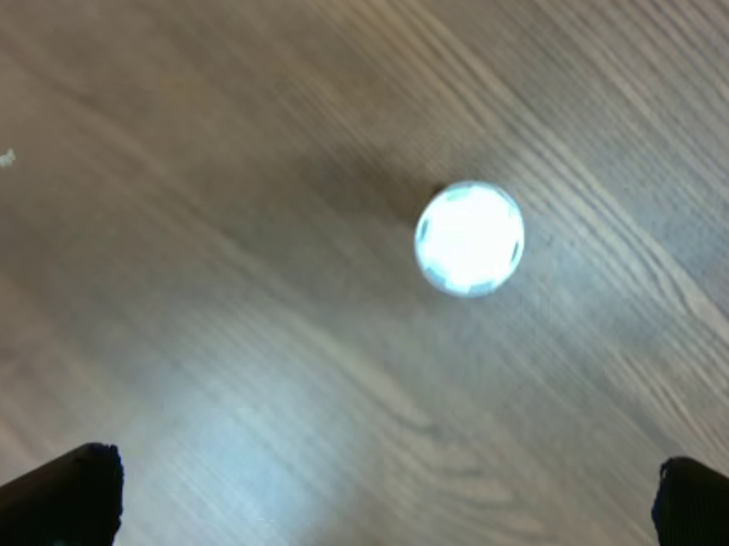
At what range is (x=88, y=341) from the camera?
1.115 ft

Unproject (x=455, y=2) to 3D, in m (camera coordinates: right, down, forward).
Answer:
(0.048, -0.141, 0.290)

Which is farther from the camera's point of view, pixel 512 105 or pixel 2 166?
pixel 2 166

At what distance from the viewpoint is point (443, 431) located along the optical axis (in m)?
0.33

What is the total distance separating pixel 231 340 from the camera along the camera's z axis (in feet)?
1.09

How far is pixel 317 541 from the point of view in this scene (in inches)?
13.65

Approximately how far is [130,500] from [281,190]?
218 mm

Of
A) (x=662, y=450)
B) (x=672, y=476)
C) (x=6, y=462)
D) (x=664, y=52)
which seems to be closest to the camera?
(x=672, y=476)

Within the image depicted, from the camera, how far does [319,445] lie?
13.24 inches

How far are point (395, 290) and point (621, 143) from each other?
0.475 feet

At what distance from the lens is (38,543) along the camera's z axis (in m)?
0.07

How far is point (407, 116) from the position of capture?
0.989ft

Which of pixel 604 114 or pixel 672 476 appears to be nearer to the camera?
pixel 672 476

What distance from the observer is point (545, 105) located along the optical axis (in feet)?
0.96

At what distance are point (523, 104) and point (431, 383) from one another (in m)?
0.16

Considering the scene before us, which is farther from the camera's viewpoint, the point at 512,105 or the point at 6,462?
the point at 6,462

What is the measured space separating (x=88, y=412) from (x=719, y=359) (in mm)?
373

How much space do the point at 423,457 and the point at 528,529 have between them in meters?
0.08

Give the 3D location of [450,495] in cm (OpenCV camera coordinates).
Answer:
(5.2, 13.4, 33.3)

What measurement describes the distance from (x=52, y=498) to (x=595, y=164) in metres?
0.29

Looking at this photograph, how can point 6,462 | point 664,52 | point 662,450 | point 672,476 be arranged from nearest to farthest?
1. point 672,476
2. point 664,52
3. point 662,450
4. point 6,462

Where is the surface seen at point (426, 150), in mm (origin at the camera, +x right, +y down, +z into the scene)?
(34, -66, 303)

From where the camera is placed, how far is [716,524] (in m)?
0.08
